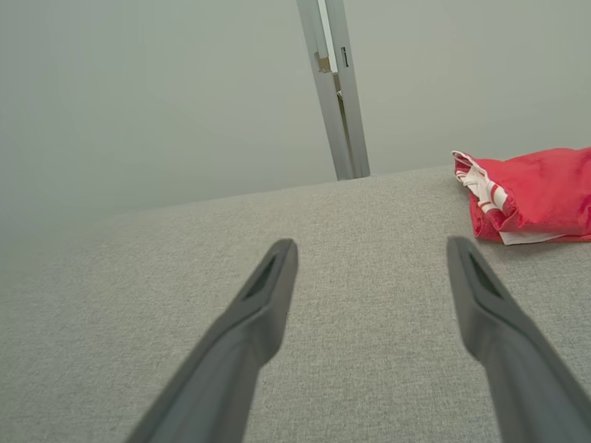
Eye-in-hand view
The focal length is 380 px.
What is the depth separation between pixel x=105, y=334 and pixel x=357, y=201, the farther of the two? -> 100 mm.
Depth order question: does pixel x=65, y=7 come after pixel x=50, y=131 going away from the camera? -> No.
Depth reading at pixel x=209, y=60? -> 754 mm.
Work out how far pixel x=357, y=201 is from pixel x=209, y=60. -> 486 mm.
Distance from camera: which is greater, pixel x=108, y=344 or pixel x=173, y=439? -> Pixel x=108, y=344.
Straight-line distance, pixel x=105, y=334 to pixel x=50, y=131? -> 718 mm.
